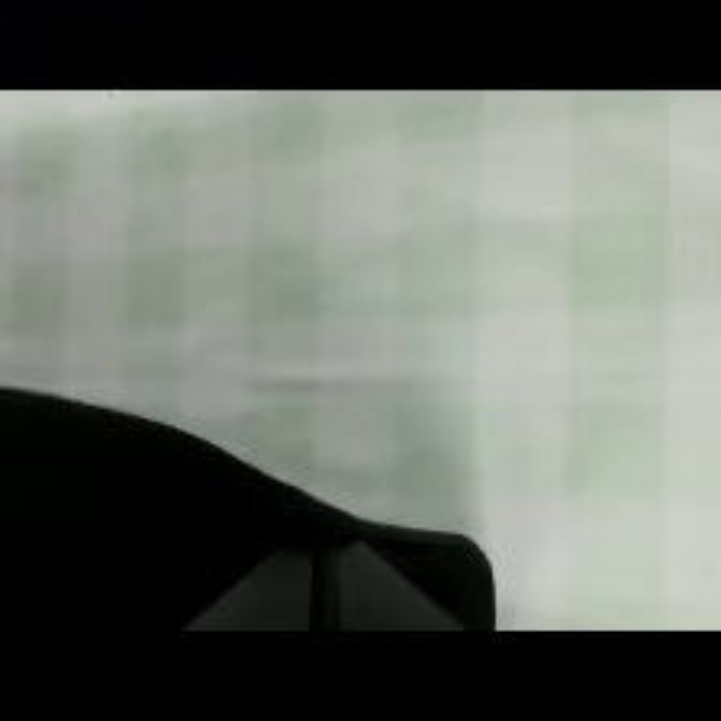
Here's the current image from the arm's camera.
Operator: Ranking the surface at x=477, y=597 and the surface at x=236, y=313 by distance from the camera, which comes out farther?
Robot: the surface at x=236, y=313
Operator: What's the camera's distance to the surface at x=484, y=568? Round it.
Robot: 33 cm
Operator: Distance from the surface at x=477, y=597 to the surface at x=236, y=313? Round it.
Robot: 18 cm
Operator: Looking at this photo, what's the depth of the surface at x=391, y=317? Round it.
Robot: 36 cm
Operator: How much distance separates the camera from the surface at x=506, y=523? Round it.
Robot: 33 cm
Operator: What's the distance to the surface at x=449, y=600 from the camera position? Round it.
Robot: 33 cm
